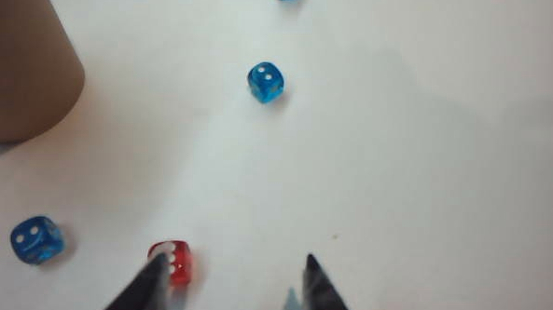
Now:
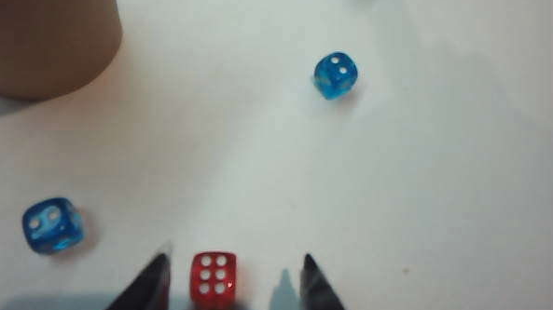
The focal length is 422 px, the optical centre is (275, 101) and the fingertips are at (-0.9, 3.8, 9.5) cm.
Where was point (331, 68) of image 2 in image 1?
[259, 76]
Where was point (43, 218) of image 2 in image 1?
[26, 233]
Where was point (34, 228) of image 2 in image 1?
[20, 242]
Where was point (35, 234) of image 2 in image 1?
[22, 247]
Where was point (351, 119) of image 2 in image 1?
[283, 118]
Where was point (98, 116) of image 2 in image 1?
[70, 147]
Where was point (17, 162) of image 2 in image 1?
[7, 193]
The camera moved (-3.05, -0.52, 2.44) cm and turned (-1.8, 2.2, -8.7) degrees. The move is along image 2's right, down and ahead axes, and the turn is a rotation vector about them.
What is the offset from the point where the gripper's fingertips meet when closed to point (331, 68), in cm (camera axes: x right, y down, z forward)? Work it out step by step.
In image 1: (259, 76)
Lens distortion: small
With the camera's turn undone = (259, 76) rotated by (1.8, -2.2, 8.7) degrees = (248, 59)
Parallax in x = 248 − 331 = -83 px
Pixels from centre = 248 − 275 = -27 px
Depth = (focal length × move right − pixels from centre × move ahead) ÷ parallax = (422 × (-3.05) − (-27) × 2.44) ÷ (-83) = (-1287.1 − (-65.88)) ÷ (-83) = -1221.22 ÷ (-83) = 14.7 cm
Right of the camera = (x − centre x) × depth ÷ focal length = (331 − 275) × 14.7 ÷ 422 = 2.0 cm
Down from the camera = (y − centre y) × depth ÷ focal length = (68 − 101) × 14.7 ÷ 422 = -1.1 cm
From the fingertips = (right, down, depth) − fingertips = (2.0, -1.1, 14.7) − (-0.9, 3.8, 9.5) = (2.9, -4.9, 5.2) cm
Between the fingers? no
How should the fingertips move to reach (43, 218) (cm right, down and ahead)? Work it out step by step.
In image 1: (26, 233)
Lens distortion: small
With the camera's turn undone = (26, 233) rotated by (1.8, -2.2, 8.7) degrees = (-11, 181)
Parallax in x = -11 − 43 = -54 px
Pixels from centre = -11 − 275 = -286 px
Depth = (focal length × move right − pixels from centre × move ahead) ÷ parallax = (422 × (-3.05) − (-286) × 2.44) ÷ (-54) = (-1287.1 − (-697.84)) ÷ (-54) = -589.26 ÷ (-54) = 10.9 cm
Right of the camera = (x − centre x) × depth ÷ focal length = (43 − 275) × 10.9 ÷ 422 = -6.0 cm
Down from the camera = (y − centre y) × depth ÷ focal length = (218 − 101) × 10.9 ÷ 422 = 3.0 cm
From the fingertips = (right, down, depth) − fingertips = (-6.0, 3.0, 10.9) − (-0.9, 3.8, 9.5) = (-5.1, -0.8, 1.4) cm
Between the fingers? no
